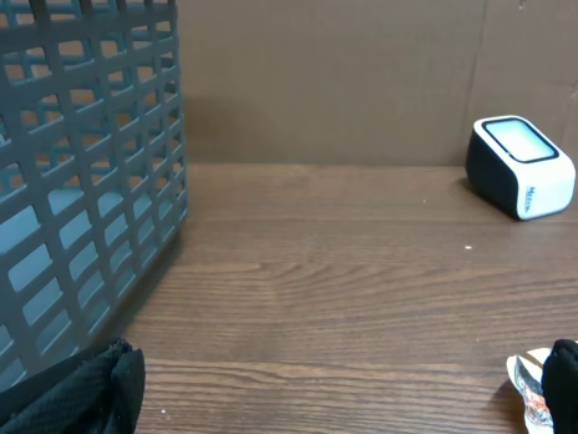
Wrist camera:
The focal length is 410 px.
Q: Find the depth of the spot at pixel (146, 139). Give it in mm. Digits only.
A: 315
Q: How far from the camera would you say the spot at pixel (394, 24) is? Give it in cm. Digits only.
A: 52.0
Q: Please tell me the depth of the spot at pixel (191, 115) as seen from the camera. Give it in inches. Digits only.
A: 24.8
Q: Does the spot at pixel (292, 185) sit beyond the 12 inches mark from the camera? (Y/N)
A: Y
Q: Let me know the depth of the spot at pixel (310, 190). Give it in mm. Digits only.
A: 546
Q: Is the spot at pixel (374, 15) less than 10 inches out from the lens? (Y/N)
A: N
